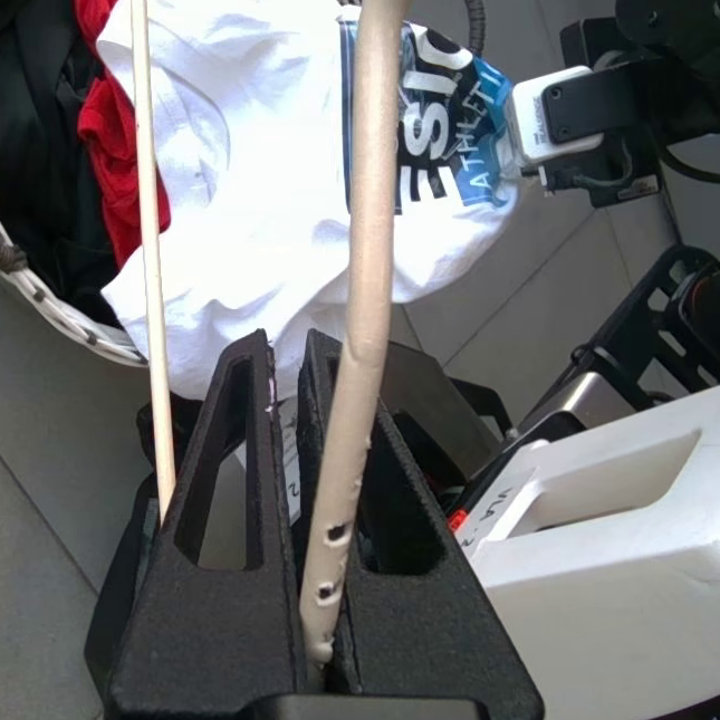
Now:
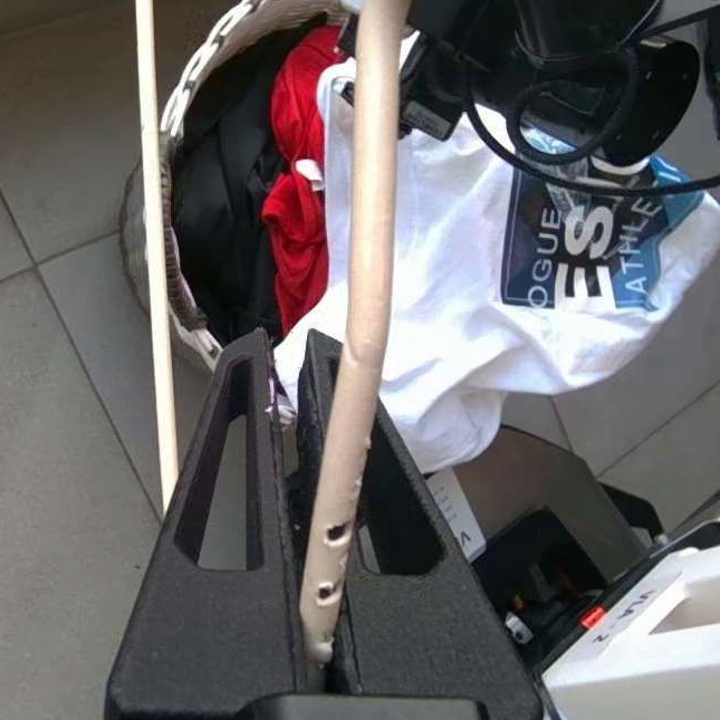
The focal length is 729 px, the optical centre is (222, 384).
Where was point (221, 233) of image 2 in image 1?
[33, 153]
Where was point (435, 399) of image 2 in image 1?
[288, 321]
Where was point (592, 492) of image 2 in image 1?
[444, 391]
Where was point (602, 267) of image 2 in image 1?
[443, 167]
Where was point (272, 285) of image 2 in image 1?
[100, 210]
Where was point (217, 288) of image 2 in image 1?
[36, 217]
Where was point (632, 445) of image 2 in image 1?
[472, 333]
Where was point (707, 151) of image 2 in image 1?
[524, 35]
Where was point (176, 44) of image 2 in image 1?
out of view
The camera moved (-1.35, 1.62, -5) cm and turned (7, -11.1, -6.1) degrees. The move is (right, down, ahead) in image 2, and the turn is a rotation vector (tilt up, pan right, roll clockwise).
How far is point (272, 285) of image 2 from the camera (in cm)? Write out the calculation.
In image 1: (100, 210)
Lens distortion: small
Without the rotation = (100, 210) rotated by (-7, 11.1, 6.1) degrees = (257, 299)
Shift in x = 257 − 272 = -15 px
Pixels from centre = 257 − 222 = 35 px
Depth = (focal length × move right − pixels from centre × move ahead) ÷ shift = (729 × (-1.35) − 35 × (-5)) ÷ (-15) = (-984.15 − (-175)) ÷ (-15) = -809.15 ÷ (-15) = 53.9 cm
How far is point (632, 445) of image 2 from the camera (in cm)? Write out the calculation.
In image 1: (472, 333)
Lens distortion: small
Without the rotation = (472, 333) rotated by (-7, 11.1, 6.1) degrees = (643, 459)
Shift in y = 459 − 445 = 14 px
Pixels from centre = 459 − 384 = 75 px
Depth = (focal length × move down − pixels from centre × move ahead) ÷ shift = (729 × 1.62 − 75 × (-5)) ÷ 14 = (1180.98 − (-375)) ÷ 14 = 1555.98 ÷ 14 = 111.1 cm
